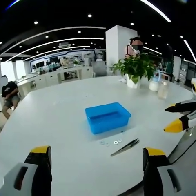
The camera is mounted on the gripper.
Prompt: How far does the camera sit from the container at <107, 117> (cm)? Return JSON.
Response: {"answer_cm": 40.2}

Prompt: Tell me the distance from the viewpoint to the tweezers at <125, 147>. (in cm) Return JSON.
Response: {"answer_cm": 24.8}

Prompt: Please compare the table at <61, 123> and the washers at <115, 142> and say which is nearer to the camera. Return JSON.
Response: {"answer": "washers"}

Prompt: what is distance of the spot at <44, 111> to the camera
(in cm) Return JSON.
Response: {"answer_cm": 47.2}

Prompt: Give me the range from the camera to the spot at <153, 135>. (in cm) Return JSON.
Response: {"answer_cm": 27.5}

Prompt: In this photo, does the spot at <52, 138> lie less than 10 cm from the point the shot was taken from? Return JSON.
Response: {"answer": false}

